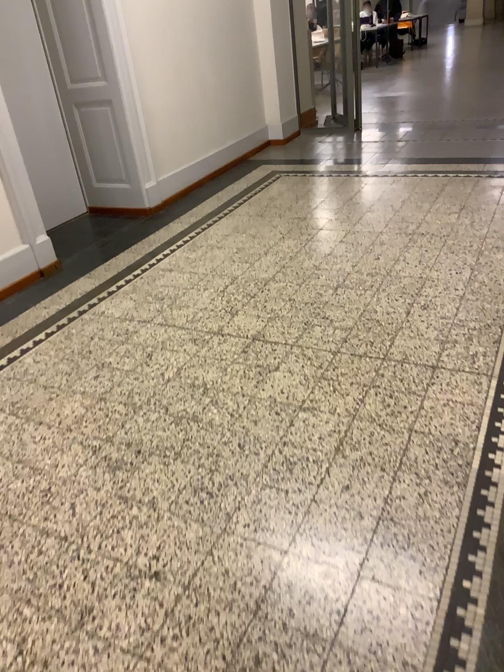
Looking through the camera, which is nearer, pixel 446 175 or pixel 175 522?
pixel 175 522

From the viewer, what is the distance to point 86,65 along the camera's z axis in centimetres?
408

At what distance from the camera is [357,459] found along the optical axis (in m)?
1.82

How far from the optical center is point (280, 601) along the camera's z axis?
4.61 ft

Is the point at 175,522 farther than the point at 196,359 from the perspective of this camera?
No

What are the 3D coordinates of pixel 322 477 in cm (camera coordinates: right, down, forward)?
(23, 47, 176)

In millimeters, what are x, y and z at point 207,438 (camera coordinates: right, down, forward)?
(-155, 393, 1997)

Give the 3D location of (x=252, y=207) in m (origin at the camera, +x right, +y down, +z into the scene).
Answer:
(0.01, -0.95, 4.36)

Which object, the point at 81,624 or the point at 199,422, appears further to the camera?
the point at 199,422

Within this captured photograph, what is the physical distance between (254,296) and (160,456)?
1.24 meters

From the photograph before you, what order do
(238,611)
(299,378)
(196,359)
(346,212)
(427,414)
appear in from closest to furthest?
(238,611) < (427,414) < (299,378) < (196,359) < (346,212)

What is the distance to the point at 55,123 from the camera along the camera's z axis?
4.35 metres

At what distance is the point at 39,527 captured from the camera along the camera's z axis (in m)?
1.71

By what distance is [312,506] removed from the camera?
65.5 inches

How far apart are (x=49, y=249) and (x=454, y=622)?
3209mm

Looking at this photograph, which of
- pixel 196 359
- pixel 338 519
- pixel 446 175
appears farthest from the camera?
pixel 446 175

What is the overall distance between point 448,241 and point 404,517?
2169 millimetres

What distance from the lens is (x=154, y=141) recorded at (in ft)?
14.7

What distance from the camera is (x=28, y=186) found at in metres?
4.01

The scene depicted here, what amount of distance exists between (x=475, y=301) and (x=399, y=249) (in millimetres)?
787

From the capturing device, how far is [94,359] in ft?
8.46

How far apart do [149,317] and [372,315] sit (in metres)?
1.13

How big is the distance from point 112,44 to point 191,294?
216cm
